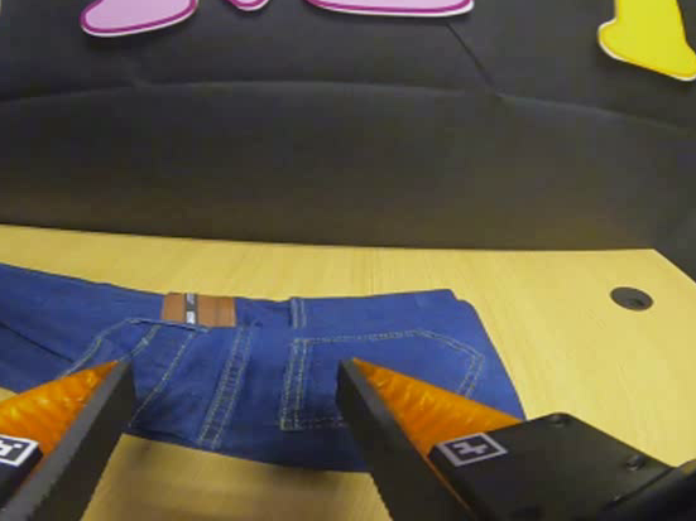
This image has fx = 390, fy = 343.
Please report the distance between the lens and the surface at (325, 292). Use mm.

346

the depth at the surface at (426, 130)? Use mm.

332

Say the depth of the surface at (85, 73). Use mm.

267

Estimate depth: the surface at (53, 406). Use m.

0.083

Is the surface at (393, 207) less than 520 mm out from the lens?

yes

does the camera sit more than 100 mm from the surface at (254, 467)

yes

